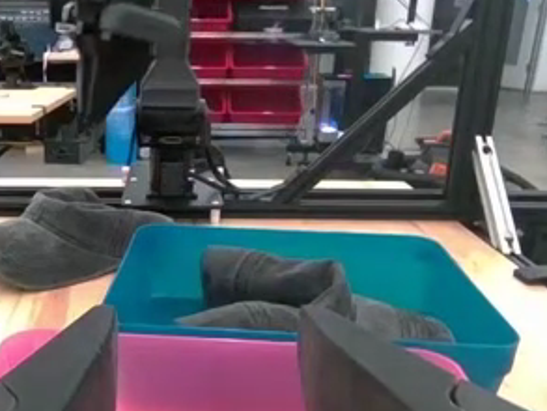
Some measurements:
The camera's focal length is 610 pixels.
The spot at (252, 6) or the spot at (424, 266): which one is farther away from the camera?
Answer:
The spot at (252, 6) is further away.
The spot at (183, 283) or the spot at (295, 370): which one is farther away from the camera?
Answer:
The spot at (183, 283) is further away.
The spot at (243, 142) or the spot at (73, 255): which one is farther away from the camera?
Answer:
The spot at (243, 142) is further away.
